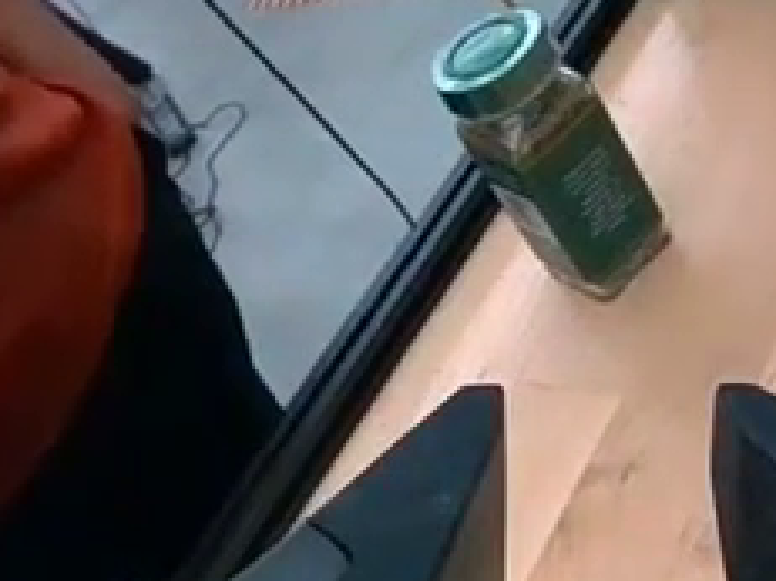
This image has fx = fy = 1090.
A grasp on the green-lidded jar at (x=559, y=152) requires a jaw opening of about 1.9 inches.
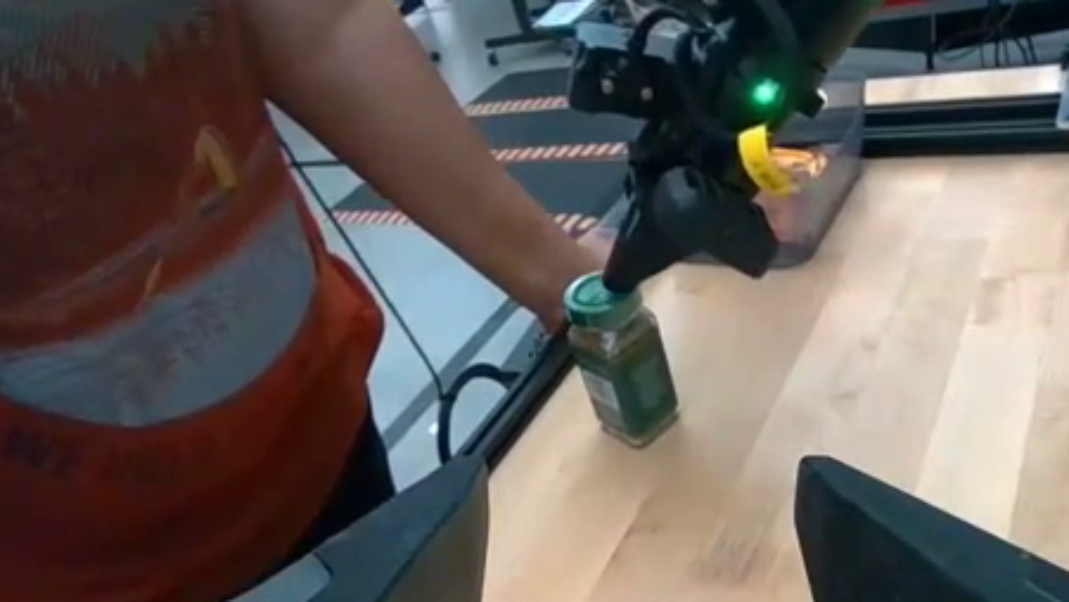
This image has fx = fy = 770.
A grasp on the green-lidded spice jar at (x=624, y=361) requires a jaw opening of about 2.2 inches.
